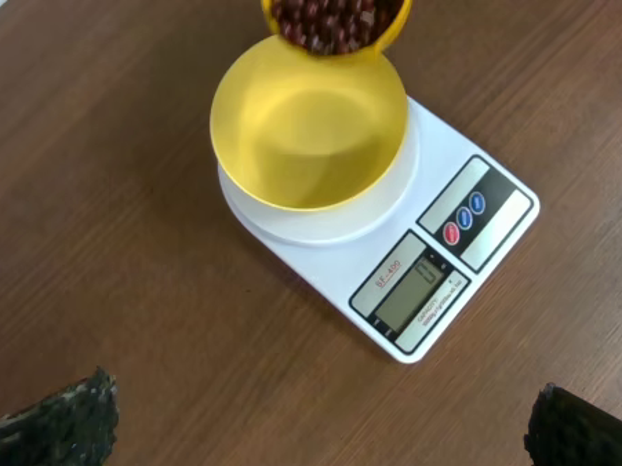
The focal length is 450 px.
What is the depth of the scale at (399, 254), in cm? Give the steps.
Actual size ~ 15.1 cm
Opposite edges: (306, 279), (441, 121)
Size in the image = sqrt((441 - 306)**2 + (279 - 121)**2) = 208 px
Depth = focal length * actual size / size in the image = 450 * 15.1 / 208 = 32.7 cm
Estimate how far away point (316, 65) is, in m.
0.302
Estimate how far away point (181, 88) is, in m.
0.376
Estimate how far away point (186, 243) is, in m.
0.345
